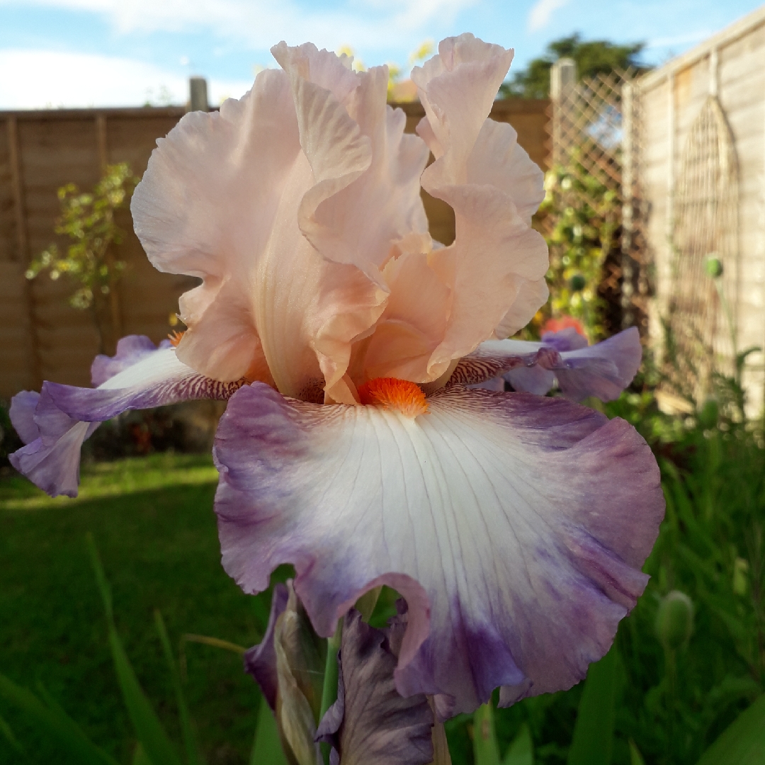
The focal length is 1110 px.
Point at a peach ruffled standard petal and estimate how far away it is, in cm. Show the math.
Position in the image: (285, 221)
Endpoints: (246, 374), (325, 53)
Size in the image = √((325 − 246)² + (374 − 53)²) = 331 px
Real size ≈ 8.1 cm
Distance from the camera = focal length × real size ÷ size in the image = 1110 × 8.1 ÷ 331 = 27.2 cm
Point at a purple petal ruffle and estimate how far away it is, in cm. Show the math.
Position in the image: (446, 527)
Endpoints: (222, 475), (644, 576)
Size in the image = √((644 − 222)² + (576 − 475)²) = 434 px
Real size ≈ 9.3 cm
Distance from the camera = focal length × real size ÷ size in the image = 1110 × 9.3 ÷ 434 = 23.8 cm
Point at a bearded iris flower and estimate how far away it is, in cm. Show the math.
Position in the image: (382, 374)
Endpoints: (227, 103), (566, 686)
Size in the image = √((566 − 227)² + (686 − 103)²) = 674 px
Real size ≈ 16.2 cm
Distance from the camera = focal length × real size ÷ size in the image = 1110 × 16.2 ÷ 674 = 26.7 cm
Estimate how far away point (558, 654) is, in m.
0.232
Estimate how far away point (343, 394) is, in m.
0.270
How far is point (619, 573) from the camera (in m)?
0.241
